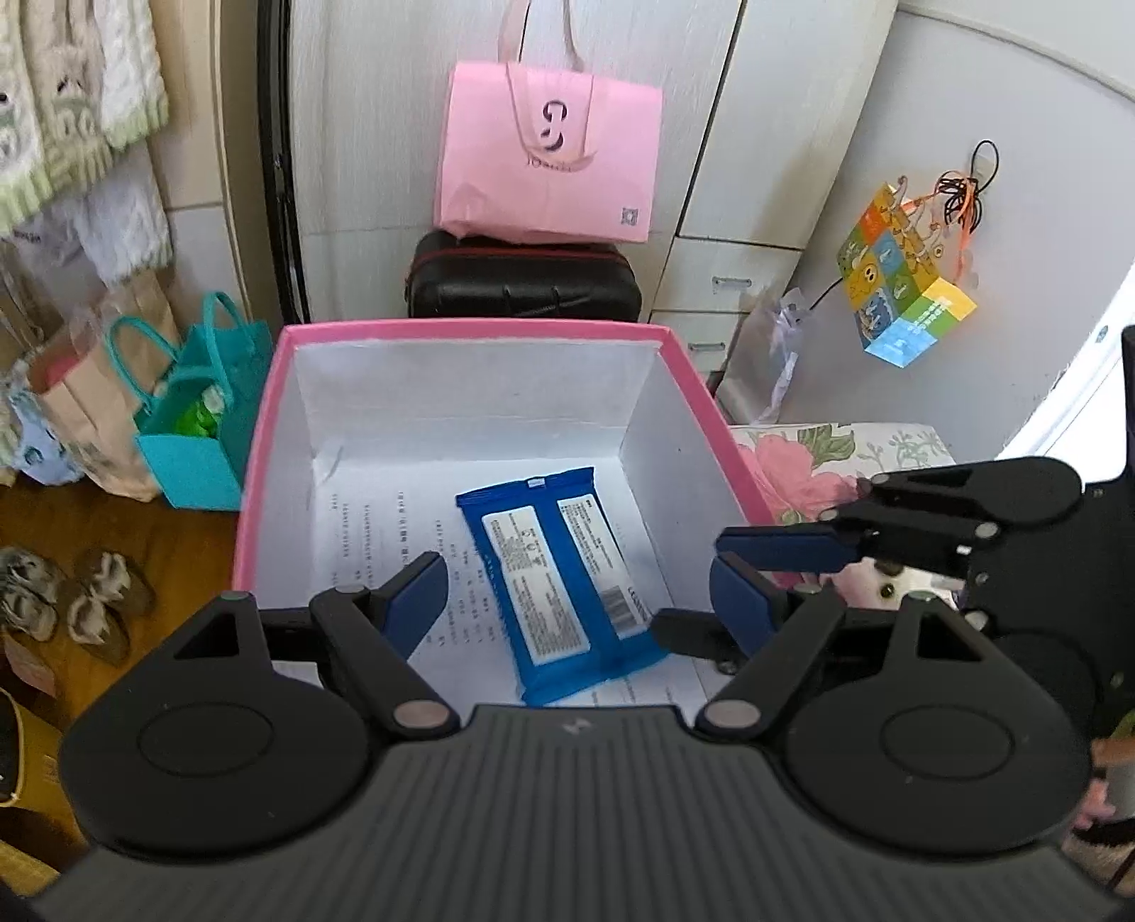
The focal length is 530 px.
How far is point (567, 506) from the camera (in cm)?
30.4
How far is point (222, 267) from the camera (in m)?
0.860
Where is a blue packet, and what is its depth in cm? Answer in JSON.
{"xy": [573, 613], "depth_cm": 25.6}
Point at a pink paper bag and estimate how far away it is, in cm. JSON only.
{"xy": [545, 154], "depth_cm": 68.3}
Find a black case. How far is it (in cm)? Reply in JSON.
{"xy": [474, 276], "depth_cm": 73.1}
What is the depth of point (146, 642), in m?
0.721
